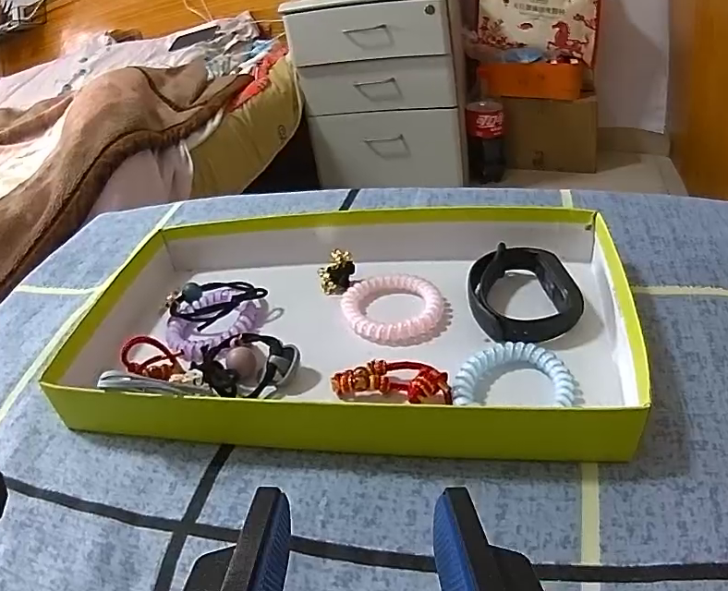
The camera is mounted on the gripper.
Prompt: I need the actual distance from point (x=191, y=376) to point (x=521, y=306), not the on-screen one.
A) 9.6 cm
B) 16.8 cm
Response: B)

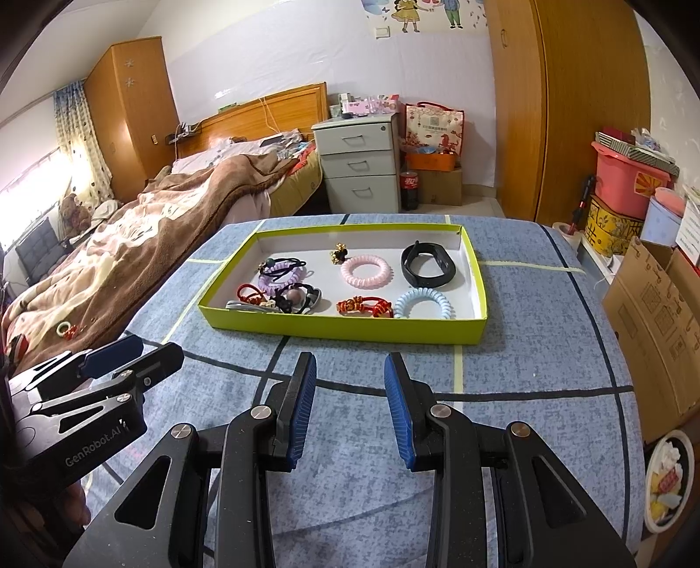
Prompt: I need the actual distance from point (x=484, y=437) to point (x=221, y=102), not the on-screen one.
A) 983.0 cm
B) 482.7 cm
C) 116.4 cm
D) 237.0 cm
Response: D)

